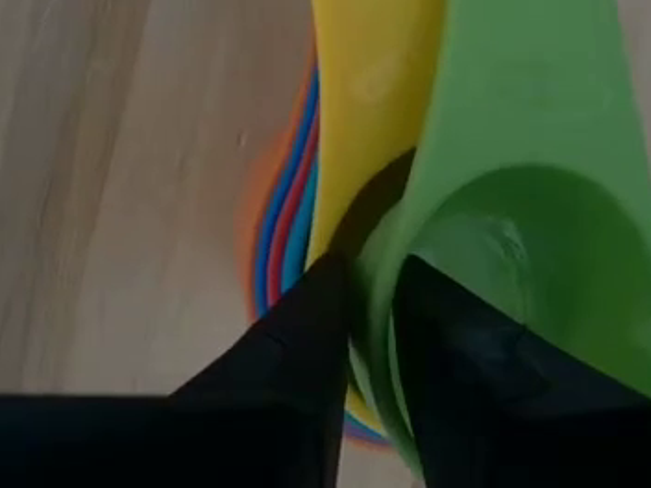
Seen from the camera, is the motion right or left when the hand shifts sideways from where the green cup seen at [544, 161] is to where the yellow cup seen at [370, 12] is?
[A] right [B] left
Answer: B
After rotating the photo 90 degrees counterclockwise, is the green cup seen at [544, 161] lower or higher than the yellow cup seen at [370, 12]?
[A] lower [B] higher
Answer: B
